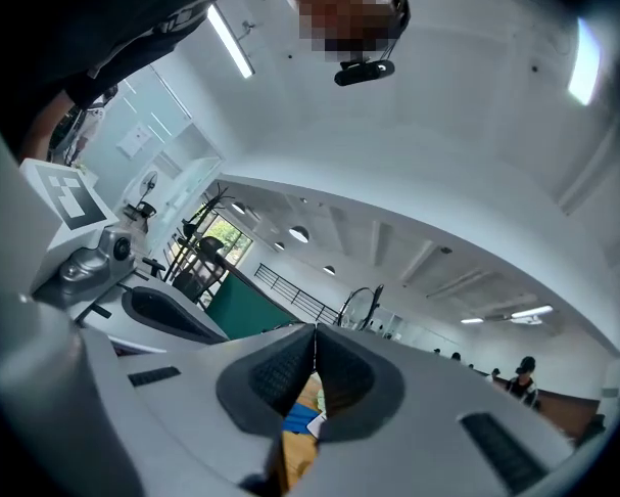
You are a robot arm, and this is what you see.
distance from camera to the point at (239,207): 5.06 metres.
distance from camera to the point at (386,146): 1.58 metres.
distance from camera to the point at (428,198): 1.12 metres.
distance from camera to the point at (178,221): 2.39 metres.
distance from camera to the point at (346,117): 1.97 metres.
distance from camera to the point at (383,321): 5.77 metres.
the point at (180,179) distance to camera: 2.92 metres.
